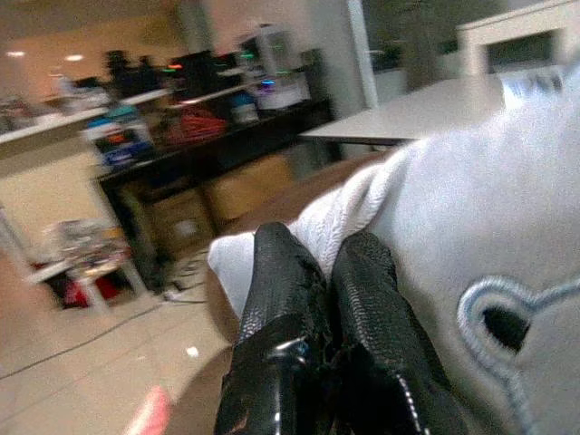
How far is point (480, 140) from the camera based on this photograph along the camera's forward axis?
0.091 m

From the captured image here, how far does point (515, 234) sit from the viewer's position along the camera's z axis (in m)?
0.079

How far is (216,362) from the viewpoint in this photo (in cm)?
80.1

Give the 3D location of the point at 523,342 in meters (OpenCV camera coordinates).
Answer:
(0.046, 0.025, 0.073)

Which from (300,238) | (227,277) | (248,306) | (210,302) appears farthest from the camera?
(210,302)

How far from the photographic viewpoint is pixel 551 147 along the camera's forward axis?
79 millimetres

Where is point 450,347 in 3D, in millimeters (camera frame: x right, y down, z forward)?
(35, 29, 79)

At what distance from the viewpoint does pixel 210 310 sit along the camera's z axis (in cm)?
78.1

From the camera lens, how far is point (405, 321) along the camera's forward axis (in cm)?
6.2

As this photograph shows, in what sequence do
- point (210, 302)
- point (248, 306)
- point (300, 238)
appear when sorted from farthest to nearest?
1. point (210, 302)
2. point (300, 238)
3. point (248, 306)

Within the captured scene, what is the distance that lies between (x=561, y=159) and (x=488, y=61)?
1218mm

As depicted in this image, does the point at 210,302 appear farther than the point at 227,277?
Yes

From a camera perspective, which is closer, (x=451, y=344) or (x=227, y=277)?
(x=451, y=344)

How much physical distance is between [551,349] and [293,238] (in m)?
0.054

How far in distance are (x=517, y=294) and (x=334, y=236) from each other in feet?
0.129

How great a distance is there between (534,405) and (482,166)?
0.168 feet

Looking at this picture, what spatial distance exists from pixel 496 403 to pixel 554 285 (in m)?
0.026

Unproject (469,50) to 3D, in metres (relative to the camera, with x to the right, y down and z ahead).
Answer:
(0.549, -0.501, 1.118)

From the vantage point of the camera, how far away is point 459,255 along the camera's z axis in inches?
3.30

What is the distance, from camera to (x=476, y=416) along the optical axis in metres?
0.075

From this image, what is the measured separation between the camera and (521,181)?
81 millimetres

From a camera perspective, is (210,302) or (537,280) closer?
(537,280)
